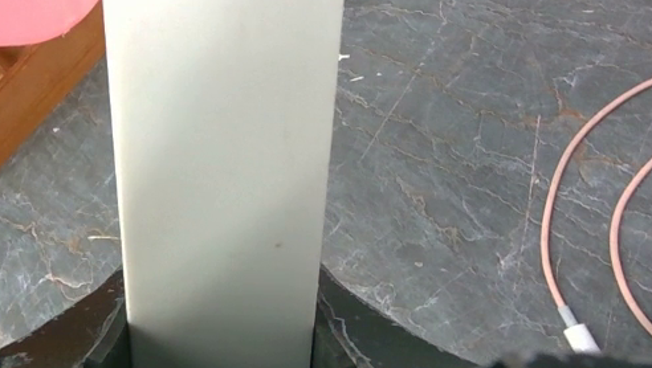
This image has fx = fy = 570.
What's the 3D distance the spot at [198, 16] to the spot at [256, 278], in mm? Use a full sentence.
The estimated distance from the spot at [256, 278] to the spot at [198, 16] is 41 millimeters.
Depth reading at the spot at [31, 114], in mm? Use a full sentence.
The spot at [31, 114] appears at a camera distance of 419 millimeters.
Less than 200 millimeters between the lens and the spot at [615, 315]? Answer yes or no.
no
